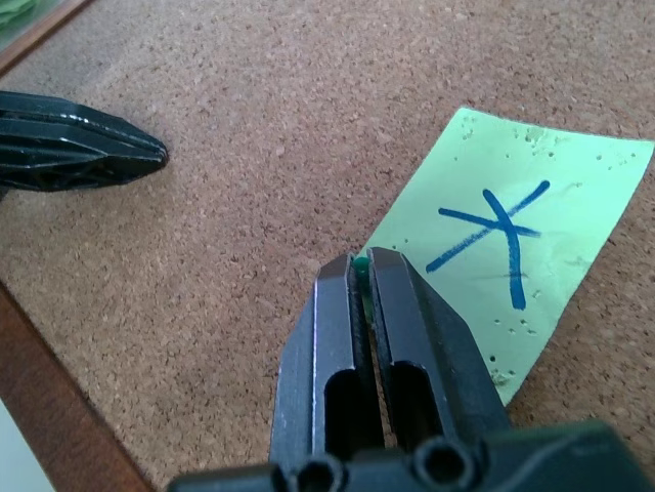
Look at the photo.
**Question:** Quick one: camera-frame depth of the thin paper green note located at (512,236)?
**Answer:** 0.115 m.

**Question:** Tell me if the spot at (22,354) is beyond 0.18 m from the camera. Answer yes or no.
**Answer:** No.

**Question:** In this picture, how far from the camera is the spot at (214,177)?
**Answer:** 0.148 m.

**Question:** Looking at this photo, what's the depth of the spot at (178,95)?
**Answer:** 0.173 m.

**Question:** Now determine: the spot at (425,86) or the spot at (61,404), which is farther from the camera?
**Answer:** The spot at (425,86).

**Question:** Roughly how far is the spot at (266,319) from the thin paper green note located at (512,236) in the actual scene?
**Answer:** 0.075 m.

